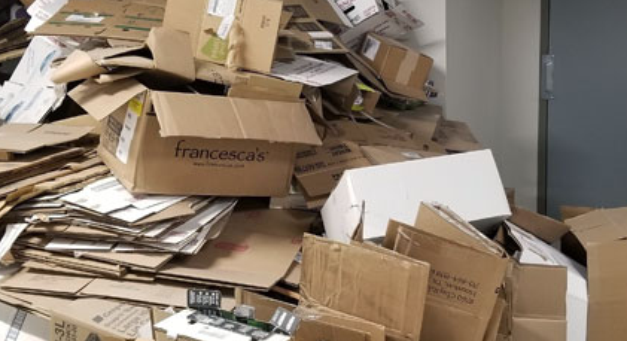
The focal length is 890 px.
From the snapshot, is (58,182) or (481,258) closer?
(481,258)

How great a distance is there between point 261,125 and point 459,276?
2.58 feet

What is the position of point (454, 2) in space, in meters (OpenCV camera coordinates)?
(0.63, -0.74, 3.94)

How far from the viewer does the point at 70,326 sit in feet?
8.24

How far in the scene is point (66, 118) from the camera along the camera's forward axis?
348cm

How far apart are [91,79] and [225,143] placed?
0.50 meters

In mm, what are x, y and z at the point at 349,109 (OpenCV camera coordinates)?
(138, -237, 3447)

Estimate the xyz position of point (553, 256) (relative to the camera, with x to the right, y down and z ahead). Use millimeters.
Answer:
(799, 288, 2980)

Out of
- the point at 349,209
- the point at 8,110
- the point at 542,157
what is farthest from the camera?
the point at 542,157

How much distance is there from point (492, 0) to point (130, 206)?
2343 millimetres

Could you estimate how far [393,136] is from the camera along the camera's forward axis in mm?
3488

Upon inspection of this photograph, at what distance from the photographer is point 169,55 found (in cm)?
271

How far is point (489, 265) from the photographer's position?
2.26 meters

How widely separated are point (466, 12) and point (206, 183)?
1806 millimetres

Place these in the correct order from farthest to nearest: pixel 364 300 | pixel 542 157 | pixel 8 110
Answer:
1. pixel 542 157
2. pixel 8 110
3. pixel 364 300

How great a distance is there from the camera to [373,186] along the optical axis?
2654mm

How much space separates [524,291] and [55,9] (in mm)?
2150

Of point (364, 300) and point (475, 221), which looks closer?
point (364, 300)

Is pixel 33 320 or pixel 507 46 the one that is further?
pixel 507 46

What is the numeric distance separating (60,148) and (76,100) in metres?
0.22

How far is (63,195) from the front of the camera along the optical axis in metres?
2.79

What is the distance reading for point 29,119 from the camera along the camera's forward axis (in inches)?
132

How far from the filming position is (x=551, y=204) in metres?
4.50
